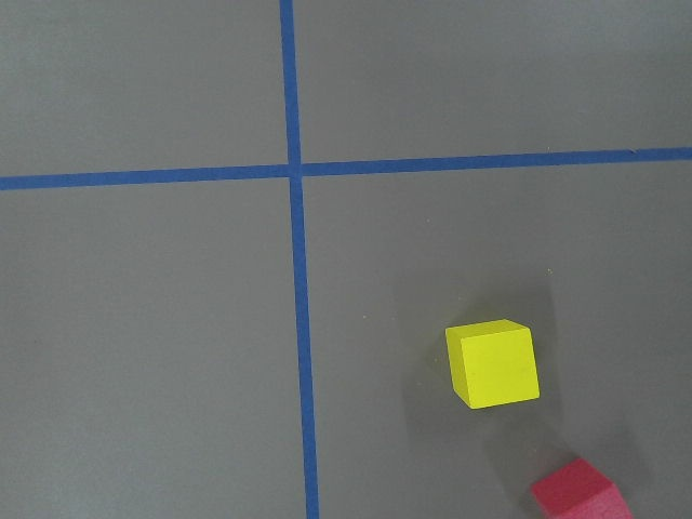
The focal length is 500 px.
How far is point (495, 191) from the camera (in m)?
0.396
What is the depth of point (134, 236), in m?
0.390
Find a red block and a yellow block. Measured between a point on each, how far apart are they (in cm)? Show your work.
Red block: at (577, 492), depth ≈ 36.1 cm
Yellow block: at (492, 364), depth ≈ 34.6 cm
Gap across the image ≈ 11.6 cm
Depth gap = 36.1 - 34.6 = 1.5 cm
Straight-line distance = √(gap across the image² + depth gap²) = √(11.6² + 1.5²) = 11.7 cm
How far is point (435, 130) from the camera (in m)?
0.395
